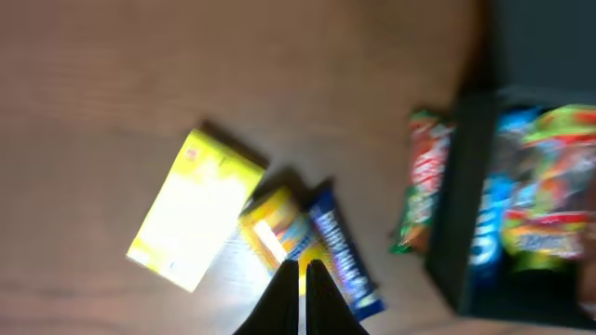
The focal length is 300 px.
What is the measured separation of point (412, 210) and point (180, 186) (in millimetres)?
224

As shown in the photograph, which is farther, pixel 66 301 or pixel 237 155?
pixel 66 301

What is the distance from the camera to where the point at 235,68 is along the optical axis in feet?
0.964

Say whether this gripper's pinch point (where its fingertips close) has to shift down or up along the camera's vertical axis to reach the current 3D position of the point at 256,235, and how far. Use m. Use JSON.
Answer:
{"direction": "down", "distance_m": 0.027}

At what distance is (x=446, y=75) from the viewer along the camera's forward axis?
0.285 meters

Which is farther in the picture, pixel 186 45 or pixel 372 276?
pixel 372 276

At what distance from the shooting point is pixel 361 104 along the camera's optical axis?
0.294 metres

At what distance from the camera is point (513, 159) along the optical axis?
255 millimetres

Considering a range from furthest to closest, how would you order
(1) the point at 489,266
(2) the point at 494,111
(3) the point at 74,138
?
1. (3) the point at 74,138
2. (1) the point at 489,266
3. (2) the point at 494,111

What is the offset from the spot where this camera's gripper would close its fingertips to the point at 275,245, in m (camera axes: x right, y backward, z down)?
(-0.021, -0.173, 0.035)

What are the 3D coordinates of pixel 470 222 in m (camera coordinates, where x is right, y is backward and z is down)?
(0.137, -0.241, 0.044)

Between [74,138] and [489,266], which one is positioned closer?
[489,266]

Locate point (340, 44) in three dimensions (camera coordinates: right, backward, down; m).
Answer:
(0.038, -0.285, -0.117)

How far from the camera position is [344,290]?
31.0cm

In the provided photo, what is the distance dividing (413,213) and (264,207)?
0.143 metres

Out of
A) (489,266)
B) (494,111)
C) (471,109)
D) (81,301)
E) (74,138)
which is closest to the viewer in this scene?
(494,111)

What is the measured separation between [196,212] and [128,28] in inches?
7.53

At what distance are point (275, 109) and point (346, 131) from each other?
2.92 inches

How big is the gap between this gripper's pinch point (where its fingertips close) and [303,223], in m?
0.187

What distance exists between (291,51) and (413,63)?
116 mm

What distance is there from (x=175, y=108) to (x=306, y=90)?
13.3 centimetres

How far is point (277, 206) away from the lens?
275 millimetres

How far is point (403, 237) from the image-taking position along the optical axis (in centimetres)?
30.0

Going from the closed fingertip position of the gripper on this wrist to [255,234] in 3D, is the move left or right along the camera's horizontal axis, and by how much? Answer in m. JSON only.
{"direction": "left", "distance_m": 0.039}

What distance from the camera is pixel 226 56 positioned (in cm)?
29.2

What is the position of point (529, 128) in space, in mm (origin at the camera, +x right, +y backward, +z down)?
(192, -250, -33)

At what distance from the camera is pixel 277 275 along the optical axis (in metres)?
0.080
